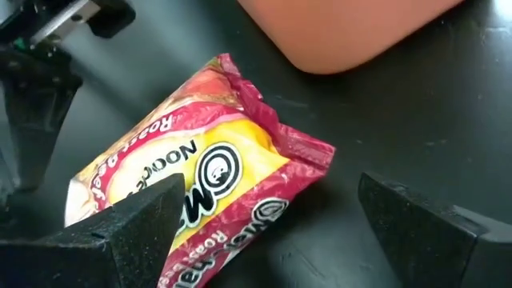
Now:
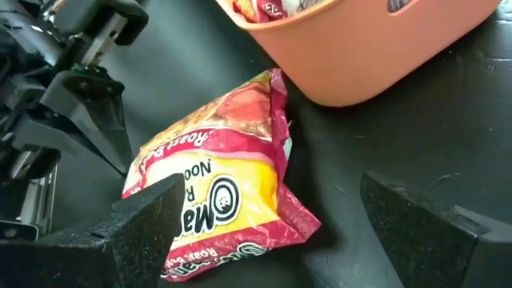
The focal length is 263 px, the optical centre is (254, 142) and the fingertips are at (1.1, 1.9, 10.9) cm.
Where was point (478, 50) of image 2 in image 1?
[471, 20]
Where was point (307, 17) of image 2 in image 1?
out of view
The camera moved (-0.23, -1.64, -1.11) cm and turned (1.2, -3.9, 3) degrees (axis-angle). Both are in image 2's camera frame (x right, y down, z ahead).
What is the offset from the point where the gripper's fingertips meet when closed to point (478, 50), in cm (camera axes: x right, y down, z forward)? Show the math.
Same point in image 1: (471, 20)
Lens distortion: small
Without the rotation = (471, 20) rotated by (-1.2, 3.9, -3) degrees = (493, 7)
Disparity in y = 7 − 50 = -43 px
Pixels from centre = 7 − 142 = -135 px
Depth = (focal length × move down − pixels from centre × move ahead) ÷ disparity = (263 × (-1.64) − (-135) × (-1.11)) ÷ (-43) = (-431.32 − 149.85) ÷ (-43) = -581.17 ÷ (-43) = 13.5 cm
Right of the camera ≈ 11.7 cm
Down from the camera ≈ -4.8 cm
Offset = (right, down, depth) − fingertips = (11.7, -4.8, 13.5) − (1.1, 1.9, 10.9) = (10.6, -6.7, 2.6) cm
Between the fingers? no
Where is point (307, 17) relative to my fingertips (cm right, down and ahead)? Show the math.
Same point in image 1: out of view, so can't triangulate
Depth by eye ≈ 9.8 cm
Right of the camera = (x − centre x) × depth ÷ focal length = (307 − 254) × 9.8 ÷ 263 = 2.0 cm
Down from the camera = (y − centre y) × depth ÷ focal length = (17 − 142) × 9.8 ÷ 263 = -4.7 cm
Offset = (right, down, depth) − fingertips = (2.0, -4.7, 9.8) − (1.1, 1.9, 10.9) = (0.9, -6.6, -1.1) cm
Between the fingers? no
